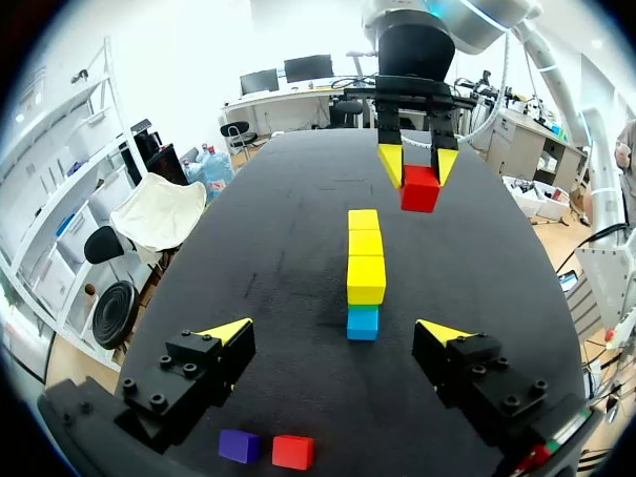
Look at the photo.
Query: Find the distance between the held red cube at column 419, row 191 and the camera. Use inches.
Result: approximately 6.5 inches
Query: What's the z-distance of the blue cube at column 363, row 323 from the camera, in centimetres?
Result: approximately 20.1 centimetres
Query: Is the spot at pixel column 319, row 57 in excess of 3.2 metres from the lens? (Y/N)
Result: N
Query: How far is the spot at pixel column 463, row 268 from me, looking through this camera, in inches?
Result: approximately 10.2 inches
